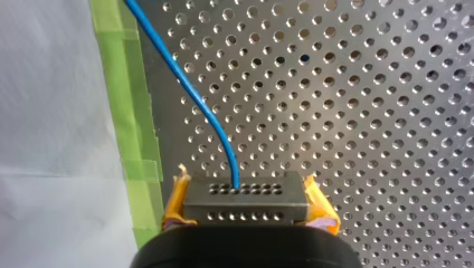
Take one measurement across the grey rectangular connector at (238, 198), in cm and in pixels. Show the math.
Real size ~ 3.9 cm
Edges: (187, 198), (305, 198)
Size in pixels = 305 - 187 = 118 px
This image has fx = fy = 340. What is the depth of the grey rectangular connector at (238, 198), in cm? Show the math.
Depth = focal length * real size / size in pixels = 340 * 3.9 / 118 = 11.2 cm
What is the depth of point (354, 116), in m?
0.30
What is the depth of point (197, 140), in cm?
33.0
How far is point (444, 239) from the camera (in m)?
0.34
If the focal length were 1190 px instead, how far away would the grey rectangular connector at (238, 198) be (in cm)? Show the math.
Depth = focal length * real size / size in pixels = 1190 * 3.9 / 118 = 39.3 cm
